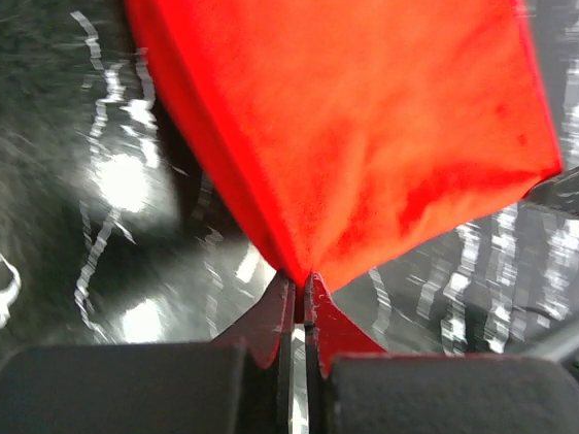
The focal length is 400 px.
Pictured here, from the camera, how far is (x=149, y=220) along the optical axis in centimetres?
17.0

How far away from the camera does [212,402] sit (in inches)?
1.60

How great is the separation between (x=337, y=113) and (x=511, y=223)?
0.22 m

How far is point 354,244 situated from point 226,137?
0.07m

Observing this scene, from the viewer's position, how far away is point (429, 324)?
28.4 cm

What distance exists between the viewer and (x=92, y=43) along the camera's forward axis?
152 mm

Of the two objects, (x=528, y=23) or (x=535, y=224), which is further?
(x=535, y=224)

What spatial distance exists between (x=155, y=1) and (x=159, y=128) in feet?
0.15

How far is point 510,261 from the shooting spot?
0.34 metres

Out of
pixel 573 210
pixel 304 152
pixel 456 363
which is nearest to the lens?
pixel 456 363

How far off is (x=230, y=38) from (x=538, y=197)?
0.21m

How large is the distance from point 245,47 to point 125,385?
0.539ft

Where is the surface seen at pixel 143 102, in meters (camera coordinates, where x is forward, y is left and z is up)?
(0.163, 0.058, 0.045)

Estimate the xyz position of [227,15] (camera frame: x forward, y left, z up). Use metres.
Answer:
(0.168, 0.025, 0.082)

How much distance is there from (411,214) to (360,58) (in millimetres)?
83

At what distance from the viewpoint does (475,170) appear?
0.774 feet

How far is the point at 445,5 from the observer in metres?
0.23

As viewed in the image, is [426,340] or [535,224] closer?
[426,340]

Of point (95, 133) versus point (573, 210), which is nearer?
point (95, 133)

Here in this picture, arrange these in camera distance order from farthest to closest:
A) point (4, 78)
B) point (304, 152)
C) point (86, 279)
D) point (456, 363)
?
point (304, 152)
point (86, 279)
point (4, 78)
point (456, 363)

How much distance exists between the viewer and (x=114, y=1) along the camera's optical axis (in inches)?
6.05

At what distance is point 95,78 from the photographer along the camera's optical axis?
0.15 m

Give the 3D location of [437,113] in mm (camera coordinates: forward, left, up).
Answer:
(230, -85, 59)
